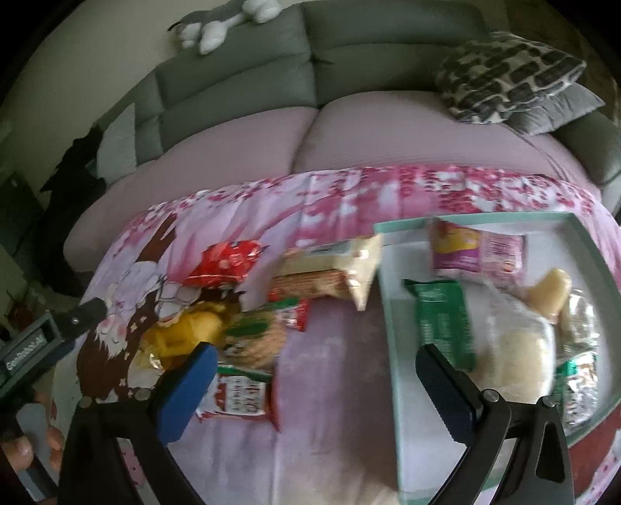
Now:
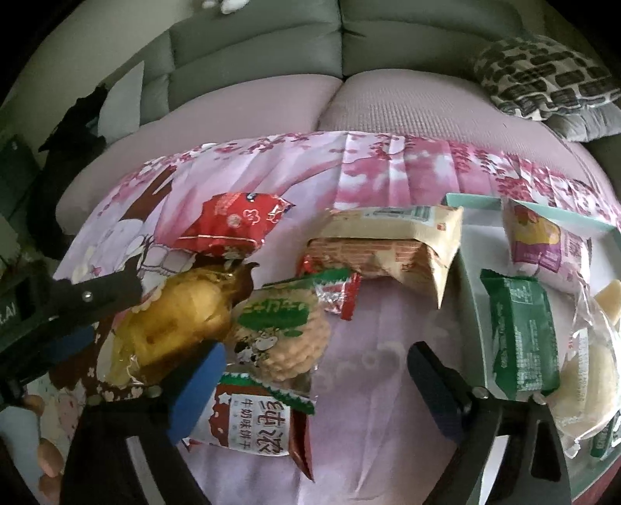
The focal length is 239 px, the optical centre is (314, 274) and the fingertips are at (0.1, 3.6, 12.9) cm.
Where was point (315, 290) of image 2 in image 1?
[277, 309]
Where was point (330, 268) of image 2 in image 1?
[289, 295]
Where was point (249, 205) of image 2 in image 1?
[233, 251]
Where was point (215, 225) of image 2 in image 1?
[211, 268]
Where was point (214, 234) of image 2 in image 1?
[211, 274]
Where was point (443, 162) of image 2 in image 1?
[389, 190]
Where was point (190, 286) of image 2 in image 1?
[197, 313]
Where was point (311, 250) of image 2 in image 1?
[276, 284]
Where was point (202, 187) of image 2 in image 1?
[200, 234]
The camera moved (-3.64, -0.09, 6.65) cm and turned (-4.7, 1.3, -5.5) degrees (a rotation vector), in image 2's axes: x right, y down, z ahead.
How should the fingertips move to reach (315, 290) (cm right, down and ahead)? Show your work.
In image 1: (277, 309)
Lens distortion: small
Corrected for the turn = (277, 309) rotated by (4.7, -1.3, 5.5) degrees = (270, 285)
Shift in x = 270 − 315 = -45 px
Pixels from centre = 270 − 314 = -44 px
Depth = (focal length × move right − pixels from centre × move ahead) / shift = (239 × (-3.64) − (-44) × 6.65) / (-45) = (-869.96 − (-292.6)) / (-45) = -577.36 / (-45) = 12.8 cm
Right of the camera = (x − centre x) × depth / focal length = (315 − 314) × 12.8 / 239 = 0.1 cm
Down from the camera = (y − centre y) × depth / focal length = (290 − 274) × 12.8 / 239 = 0.9 cm
Offset = (right, down, depth) − fingertips = (0.1, 0.9, 12.8) − (0.1, 3.6, 12.9) = (0.0, -2.7, -0.1) cm
If I closed now, would that point be between the fingertips? no
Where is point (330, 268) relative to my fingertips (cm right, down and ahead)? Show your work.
In image 1: (289, 295)
Lens distortion: small
Corrected for the turn = (289, 295) rotated by (4.7, -1.3, 5.5) degrees = (283, 273)
Shift in x = 283 − 330 = -47 px
Pixels from centre = 283 − 314 = -31 px
Depth = (focal length × move right − pixels from centre × move ahead) / shift = (239 × (-3.64) − (-31) × 6.65) / (-47) = (-869.96 − (-206.15)) / (-47) = -663.81 / (-47) = 14.1 cm
Right of the camera = (x − centre x) × depth / focal length = (330 − 314) × 14.1 / 239 = 0.9 cm
Down from the camera = (y − centre y) × depth / focal length = (268 − 274) × 14.1 / 239 = -0.4 cm
Offset = (right, down, depth) − fingertips = (0.9, -0.4, 14.1) − (0.1, 3.6, 12.9) = (0.8, -4.0, 1.2) cm
If I closed now, would that point be between the fingertips? no
